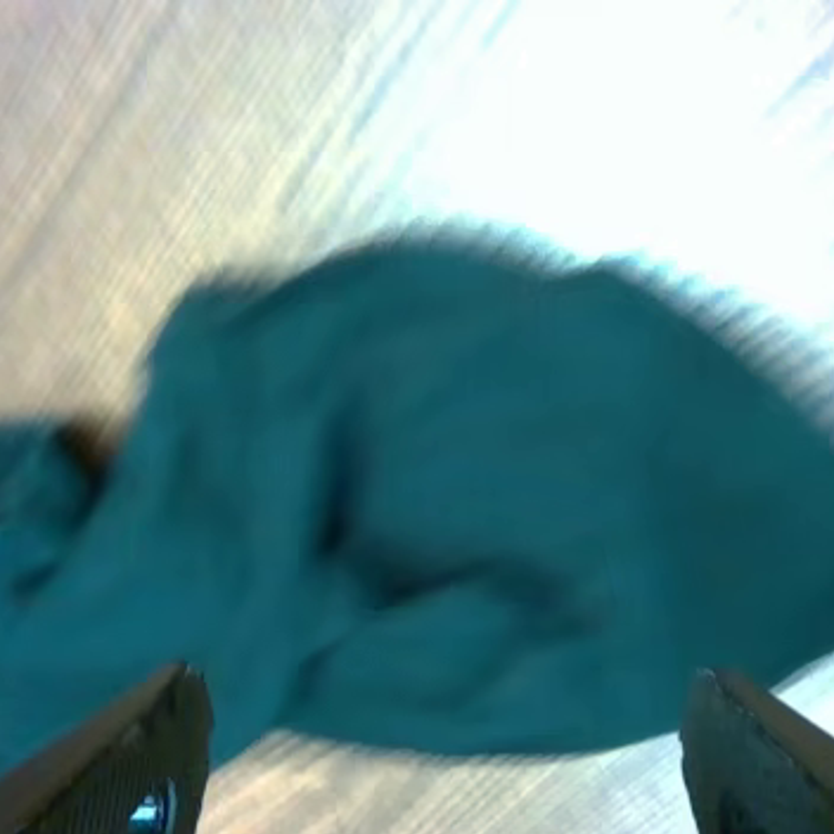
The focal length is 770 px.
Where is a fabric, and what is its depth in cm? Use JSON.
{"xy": [463, 508], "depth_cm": 28.3}
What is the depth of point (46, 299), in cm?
35.0
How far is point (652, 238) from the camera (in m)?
0.245
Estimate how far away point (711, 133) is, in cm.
23.3
